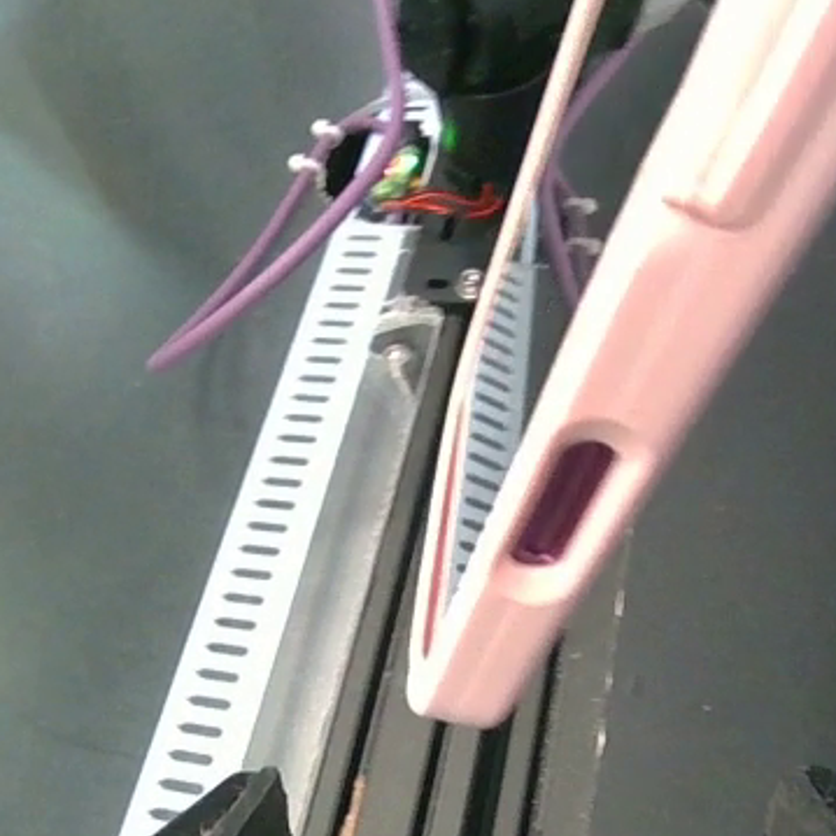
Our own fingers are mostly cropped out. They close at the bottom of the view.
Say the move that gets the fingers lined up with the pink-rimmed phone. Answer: right 1.6 cm; up 7.4 cm
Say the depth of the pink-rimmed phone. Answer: 5.3 cm
